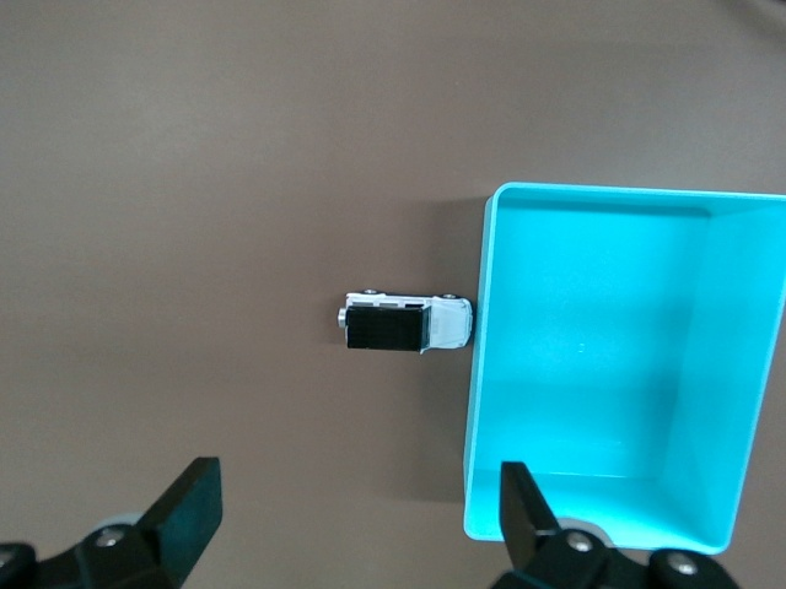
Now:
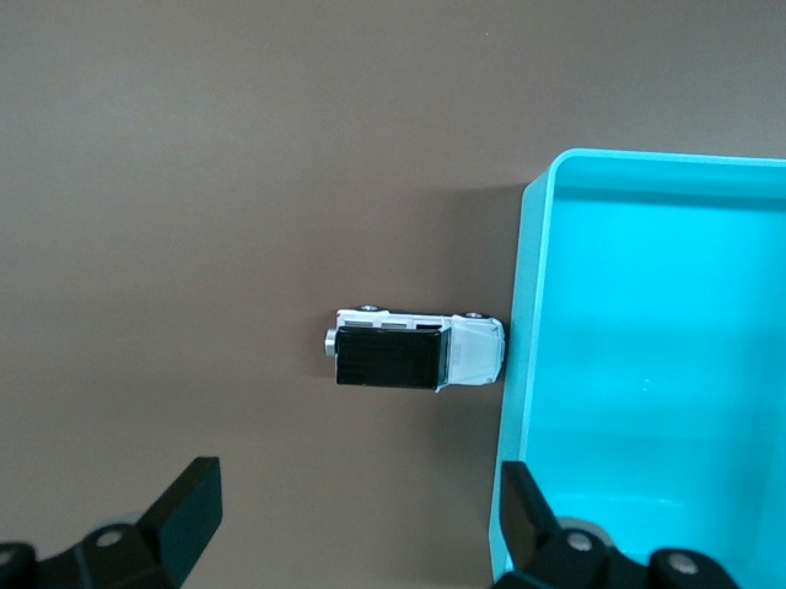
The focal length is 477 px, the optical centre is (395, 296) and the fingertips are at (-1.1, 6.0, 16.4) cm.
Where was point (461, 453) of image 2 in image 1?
[440, 398]
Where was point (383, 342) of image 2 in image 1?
[381, 317]
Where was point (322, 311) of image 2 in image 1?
[333, 293]
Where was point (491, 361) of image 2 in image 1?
[462, 330]
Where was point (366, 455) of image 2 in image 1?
[368, 402]
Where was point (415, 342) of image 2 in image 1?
[405, 317]
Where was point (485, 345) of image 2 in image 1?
[457, 319]
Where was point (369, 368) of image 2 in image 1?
[371, 336]
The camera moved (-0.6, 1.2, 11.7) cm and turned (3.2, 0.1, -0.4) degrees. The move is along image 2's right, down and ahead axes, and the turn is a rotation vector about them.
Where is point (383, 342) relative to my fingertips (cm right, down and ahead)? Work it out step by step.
In image 1: (381, 317)
Lens distortion: small
Corrected for the turn = (381, 317) rotated by (-3.2, -0.1, 0.4) degrees = (380, 344)
Disparity in x = 380 - 383 = -3 px, too small to triangulate
Depth by eye ~ 32.4 cm
Right of the camera = (x - centre x) * depth / focal length = (383 - 395) * 32.4 / 477 = -0.8 cm
Down from the camera = (y - centre y) * depth / focal length = (342 - 296) * 32.4 / 477 = 3.1 cm
Offset = (right, down, depth) - fingertips = (-0.8, 3.1, 32.4) - (-1.1, 6.0, 16.4) = (0.3, -2.9, 16.0) cm
If I closed now, would that point be between the fingertips? no
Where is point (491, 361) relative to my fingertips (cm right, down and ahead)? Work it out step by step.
In image 1: (462, 330)
Lens distortion: small
Corrected for the turn = (462, 330) rotated by (-3.2, -0.1, 0.4) degrees = (461, 357)
Disparity in x = 461 - 491 = -30 px
Pixels from centre = 461 - 395 = 66 px
Depth = (focal length * move right - pixels from centre * move ahead) / disparity = (477 * (-0.6) - 66 * 11.7) / (-30) = (-286.2 - 772.2) / (-30) = -1058.4 / (-30) = 35.3 cm
Right of the camera = (x - centre x) * depth / focal length = (491 - 395) * 35.3 / 477 = 7.1 cm
Down from the camera = (y - centre y) * depth / focal length = (361 - 296) * 35.3 / 477 = 4.8 cm
Offset = (right, down, depth) - fingertips = (7.1, 4.8, 35.3) - (-1.1, 6.0, 16.4) = (8.2, -1.2, 18.9) cm
If I closed now, would that point be between the fingertips? no
